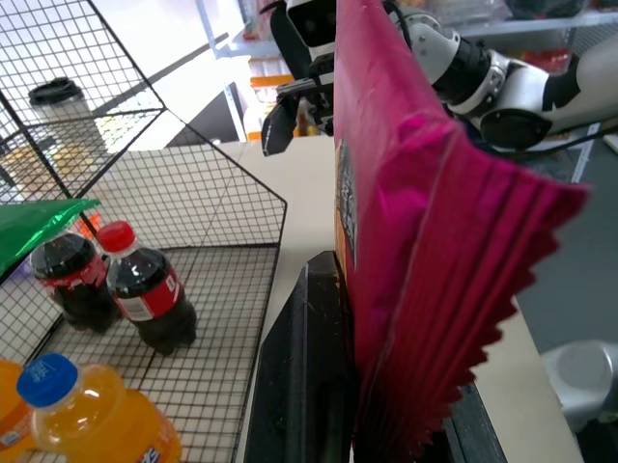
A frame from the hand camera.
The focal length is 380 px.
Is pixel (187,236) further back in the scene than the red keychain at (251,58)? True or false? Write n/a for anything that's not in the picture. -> n/a
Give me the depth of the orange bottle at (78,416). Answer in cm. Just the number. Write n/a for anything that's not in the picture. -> 23
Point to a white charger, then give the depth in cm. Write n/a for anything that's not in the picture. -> n/a
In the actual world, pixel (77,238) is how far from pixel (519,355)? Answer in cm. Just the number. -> 44
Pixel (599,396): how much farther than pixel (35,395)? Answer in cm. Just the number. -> 18
